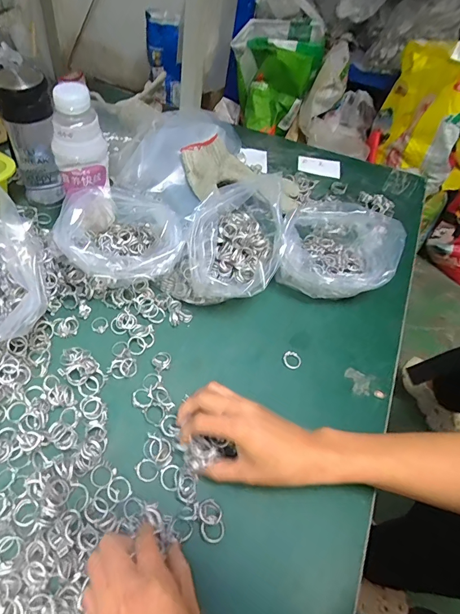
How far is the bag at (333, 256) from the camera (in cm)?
50.3
